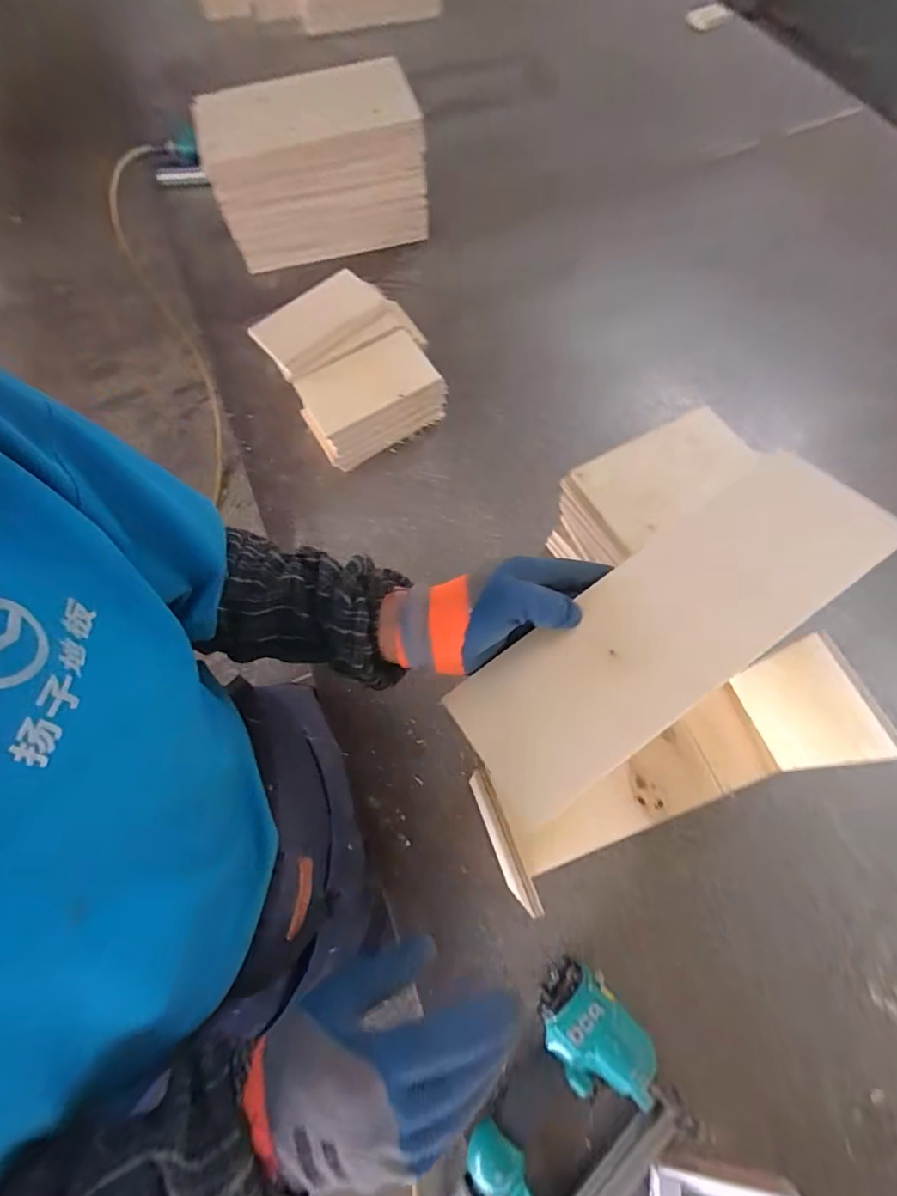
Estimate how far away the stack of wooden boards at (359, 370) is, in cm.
78.3
